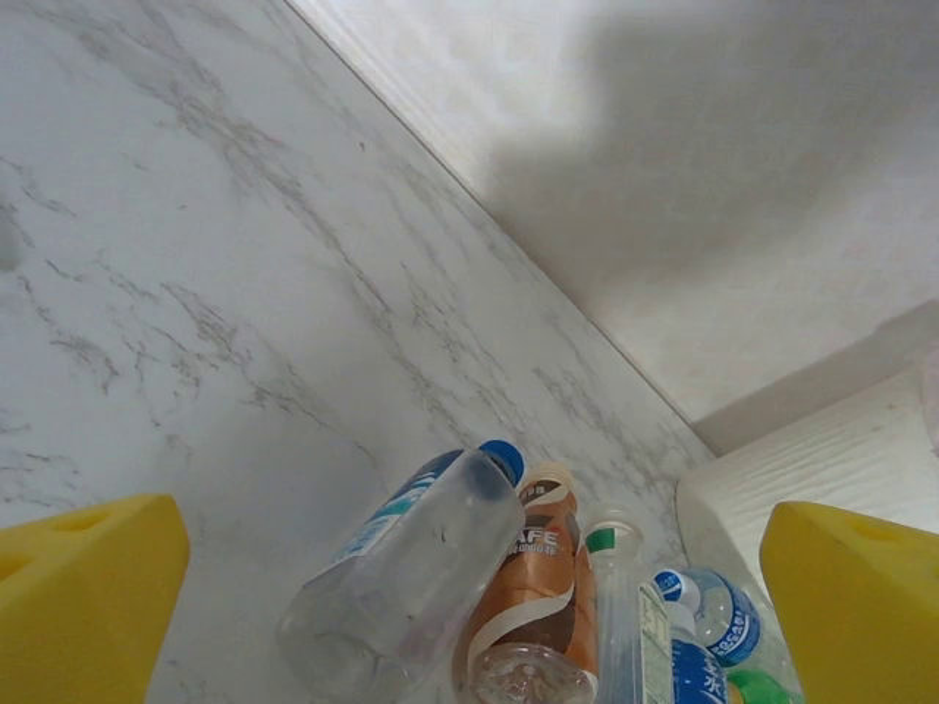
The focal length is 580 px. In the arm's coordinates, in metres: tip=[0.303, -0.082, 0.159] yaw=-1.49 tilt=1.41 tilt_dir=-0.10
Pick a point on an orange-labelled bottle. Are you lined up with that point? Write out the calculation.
Orange-labelled bottle: at (531, 587)
Where the gripper would land if lowered straight down: (87, 693)
Error right in the image ≈ 0.150 m
Error up in the image ≈ 0.068 m
Image right, in the arm's axes = (cos(yaw), sin(yaw)) = (cos(-1.49), sin(-1.49)) = (0.081, -0.997)
Image up, in the arm's axes = (-sin(yaw), cos(yaw)) = (0.997, 0.081)
Move = error right × image right + error up × image up = 0.150 × (0.081, -0.997) + 0.068 × (0.997, 0.081) = (0.080, -0.144) m
New position = tip + move = (0.303, -0.082) + (0.080, -0.144) = (0.383, -0.226) m
Distance to move = √(0.080² + (-0.144)²) = 0.165 m
Lined up (within 0.02 m)? 0.165 ≥ 0.02, so no
